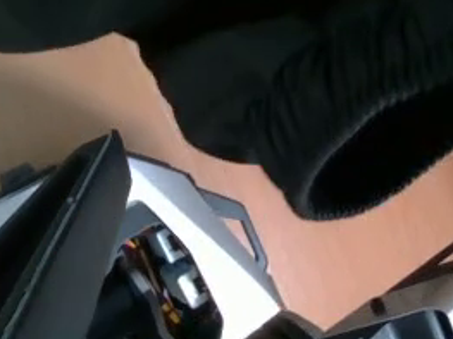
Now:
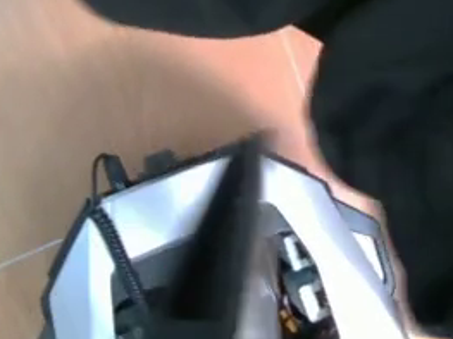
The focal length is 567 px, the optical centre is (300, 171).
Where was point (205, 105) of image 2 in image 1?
[58, 117]
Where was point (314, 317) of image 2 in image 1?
[194, 304]
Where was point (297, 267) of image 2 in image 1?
[172, 259]
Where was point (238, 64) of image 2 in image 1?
[87, 73]
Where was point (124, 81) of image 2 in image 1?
out of view
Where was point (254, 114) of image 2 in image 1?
[109, 120]
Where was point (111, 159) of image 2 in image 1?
out of view
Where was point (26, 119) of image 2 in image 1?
out of view
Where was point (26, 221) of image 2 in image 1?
out of view
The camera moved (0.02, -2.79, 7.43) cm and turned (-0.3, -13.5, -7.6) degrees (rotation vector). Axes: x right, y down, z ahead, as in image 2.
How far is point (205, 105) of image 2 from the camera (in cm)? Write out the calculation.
In image 1: (58, 117)
Lens distortion: small
With the camera's turn undone = (58, 117) rotated by (0.3, 13.5, 7.6) degrees = (212, 97)
Disparity in y = 97 - 105 = -8 px, too small to triangulate
Estimated depth ≈ 110.1 cm
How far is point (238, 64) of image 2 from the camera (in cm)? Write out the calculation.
In image 1: (87, 73)
Lens distortion: small
With the camera's turn undone = (87, 73) rotated by (0.3, 13.5, 7.6) degrees = (243, 58)
Disparity in y = 58 - 64 = -6 px, too small to triangulate
Estimated depth ≈ 111.7 cm
